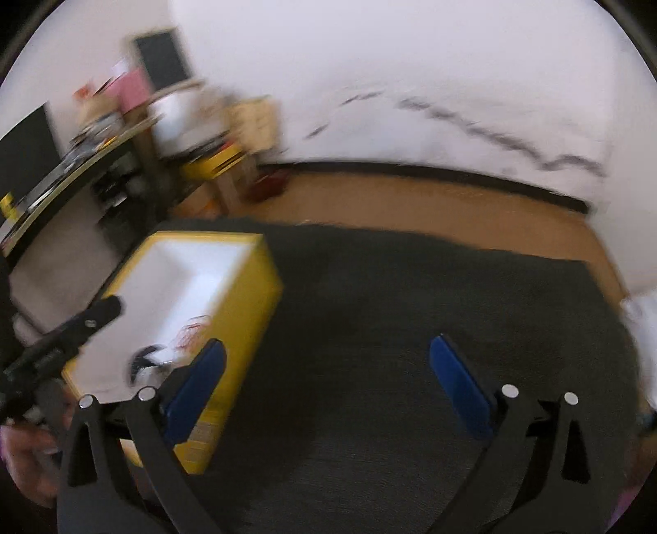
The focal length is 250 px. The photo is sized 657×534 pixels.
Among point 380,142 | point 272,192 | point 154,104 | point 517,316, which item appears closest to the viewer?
point 517,316

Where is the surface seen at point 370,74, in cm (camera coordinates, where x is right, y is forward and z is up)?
(22.6, 107.4, 107.8)

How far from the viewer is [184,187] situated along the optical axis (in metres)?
1.279

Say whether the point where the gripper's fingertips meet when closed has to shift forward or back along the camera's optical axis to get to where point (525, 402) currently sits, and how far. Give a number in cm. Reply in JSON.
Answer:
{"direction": "back", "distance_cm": 7.4}

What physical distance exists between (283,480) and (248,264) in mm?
266

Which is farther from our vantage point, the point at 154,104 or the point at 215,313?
the point at 154,104

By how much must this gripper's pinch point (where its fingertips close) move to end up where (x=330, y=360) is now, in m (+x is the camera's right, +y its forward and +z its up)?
(0.000, 0.174, -0.077)

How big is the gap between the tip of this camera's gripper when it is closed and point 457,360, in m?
0.066

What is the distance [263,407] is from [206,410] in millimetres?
71

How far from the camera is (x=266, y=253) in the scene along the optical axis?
46.0 cm

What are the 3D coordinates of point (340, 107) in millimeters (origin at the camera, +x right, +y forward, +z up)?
(64, 1273, 961)

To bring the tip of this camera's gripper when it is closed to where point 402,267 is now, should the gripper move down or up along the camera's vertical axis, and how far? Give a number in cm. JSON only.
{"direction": "up", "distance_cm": 4.0}

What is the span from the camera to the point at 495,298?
324mm

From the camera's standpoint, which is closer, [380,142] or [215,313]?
[215,313]

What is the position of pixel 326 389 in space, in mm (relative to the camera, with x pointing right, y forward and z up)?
(-4, 277, -143)

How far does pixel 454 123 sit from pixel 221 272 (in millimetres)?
1426

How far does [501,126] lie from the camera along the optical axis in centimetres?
101.6

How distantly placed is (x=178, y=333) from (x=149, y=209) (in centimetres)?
97.9

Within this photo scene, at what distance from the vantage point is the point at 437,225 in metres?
1.162

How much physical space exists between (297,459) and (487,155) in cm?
164.2

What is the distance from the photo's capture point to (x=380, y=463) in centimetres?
20.7

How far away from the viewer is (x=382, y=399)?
10.20 inches

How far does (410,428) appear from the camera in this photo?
22.9cm

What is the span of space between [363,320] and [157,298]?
0.381 m

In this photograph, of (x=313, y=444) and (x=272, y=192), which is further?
(x=272, y=192)

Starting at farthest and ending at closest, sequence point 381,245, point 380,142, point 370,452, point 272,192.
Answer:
1. point 272,192
2. point 380,142
3. point 381,245
4. point 370,452

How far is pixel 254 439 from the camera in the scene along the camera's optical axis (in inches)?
9.38
